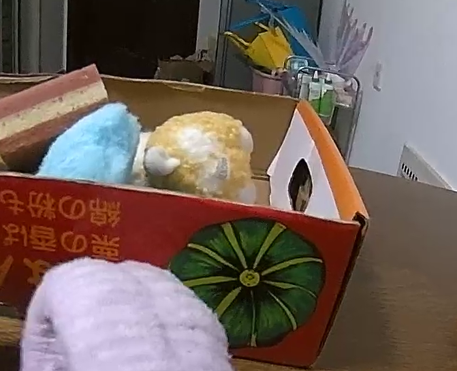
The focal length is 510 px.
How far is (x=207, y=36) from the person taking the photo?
454.6cm

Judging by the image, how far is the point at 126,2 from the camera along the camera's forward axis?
4.393m

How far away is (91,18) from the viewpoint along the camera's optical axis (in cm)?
443.1

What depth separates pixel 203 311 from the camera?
13.8 cm

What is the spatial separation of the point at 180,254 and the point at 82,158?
0.209ft

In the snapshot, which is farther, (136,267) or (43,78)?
(43,78)

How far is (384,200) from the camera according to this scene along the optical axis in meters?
0.425

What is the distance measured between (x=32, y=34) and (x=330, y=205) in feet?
12.756

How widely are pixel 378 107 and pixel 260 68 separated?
3.323ft

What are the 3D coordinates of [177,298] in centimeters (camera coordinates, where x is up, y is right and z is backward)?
(-3.1, -1.4, -13.7)

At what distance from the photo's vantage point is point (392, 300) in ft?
0.897

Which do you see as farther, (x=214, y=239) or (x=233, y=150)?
(x=233, y=150)

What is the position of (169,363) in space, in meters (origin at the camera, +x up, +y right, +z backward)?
(-0.043, -0.014, -0.116)

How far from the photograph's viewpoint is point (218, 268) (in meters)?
0.185

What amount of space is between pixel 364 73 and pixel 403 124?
0.490 metres

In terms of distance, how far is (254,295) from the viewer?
0.621ft

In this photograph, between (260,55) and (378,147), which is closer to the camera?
(378,147)

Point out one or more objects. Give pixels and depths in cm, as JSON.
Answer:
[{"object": "red cardboard box", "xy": [61, 226], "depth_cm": 18.1}]
